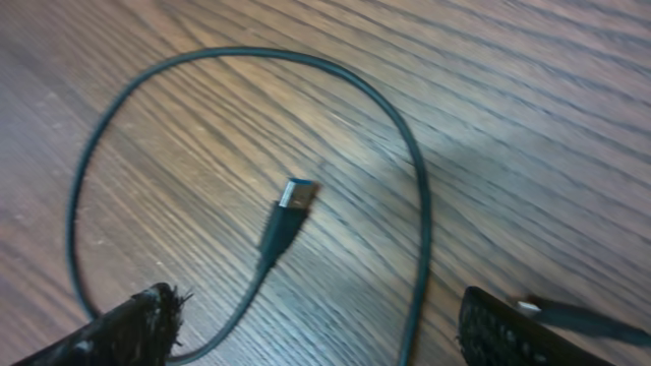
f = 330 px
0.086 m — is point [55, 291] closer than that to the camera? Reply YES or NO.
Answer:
NO
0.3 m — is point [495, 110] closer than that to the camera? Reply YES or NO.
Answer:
YES
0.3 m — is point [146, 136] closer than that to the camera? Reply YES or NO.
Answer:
YES
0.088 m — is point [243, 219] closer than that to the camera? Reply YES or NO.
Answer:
NO
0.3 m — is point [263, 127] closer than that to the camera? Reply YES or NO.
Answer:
YES
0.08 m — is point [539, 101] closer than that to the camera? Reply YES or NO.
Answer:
NO
